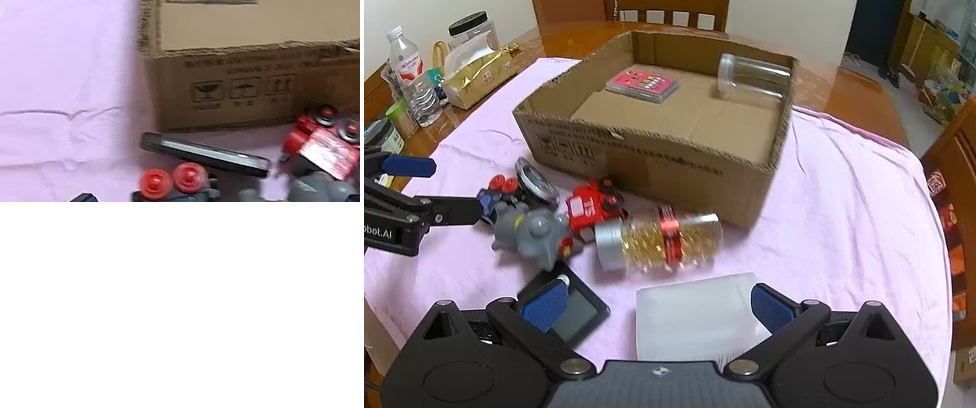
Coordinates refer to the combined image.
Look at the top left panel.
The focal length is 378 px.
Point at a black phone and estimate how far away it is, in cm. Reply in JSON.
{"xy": [205, 153], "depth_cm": 22.3}
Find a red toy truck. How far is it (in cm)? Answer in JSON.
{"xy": [327, 143], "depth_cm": 23.7}
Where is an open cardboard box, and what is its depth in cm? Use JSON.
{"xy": [307, 77], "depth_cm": 24.2}
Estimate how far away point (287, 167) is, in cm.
25.6
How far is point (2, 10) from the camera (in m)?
0.359
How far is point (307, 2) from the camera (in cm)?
35.9
